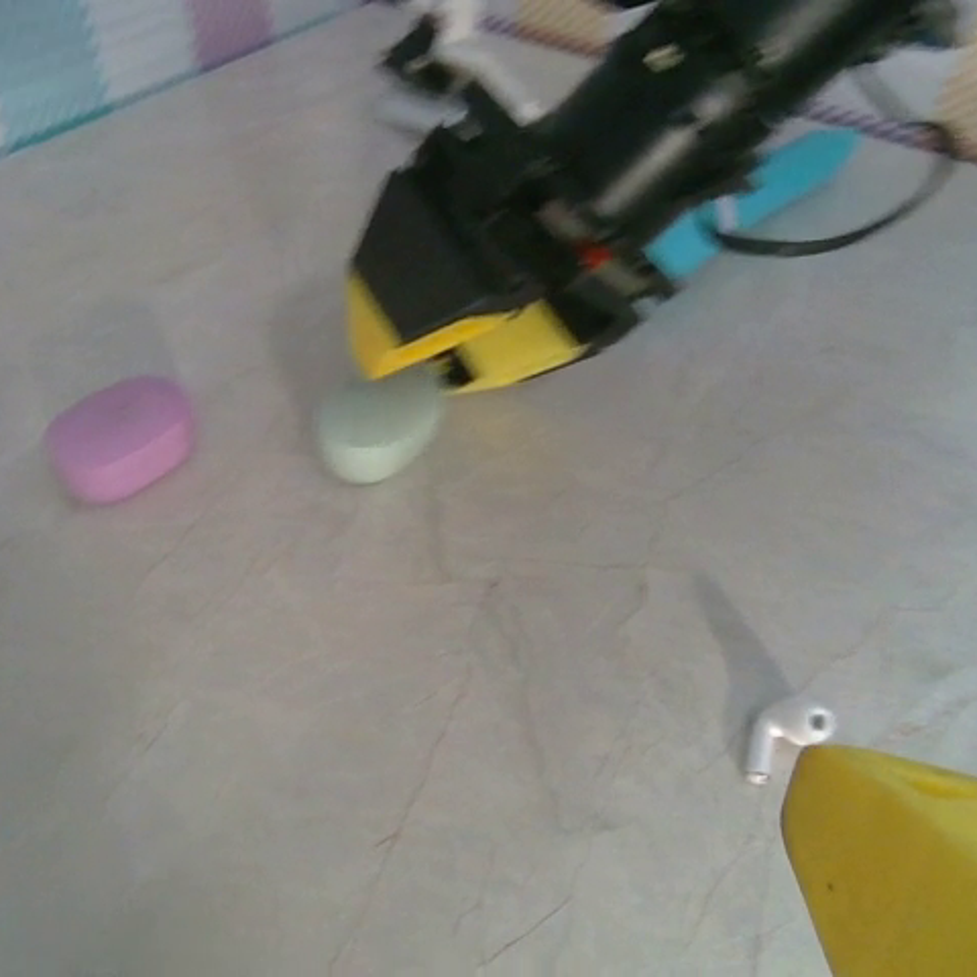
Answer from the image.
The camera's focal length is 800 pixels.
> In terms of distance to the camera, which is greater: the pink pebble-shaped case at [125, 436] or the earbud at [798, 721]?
the pink pebble-shaped case
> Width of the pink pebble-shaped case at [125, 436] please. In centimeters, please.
Around 5.4 centimeters across.
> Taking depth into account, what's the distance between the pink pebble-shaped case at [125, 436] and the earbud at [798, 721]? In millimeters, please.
roughly 252 millimeters
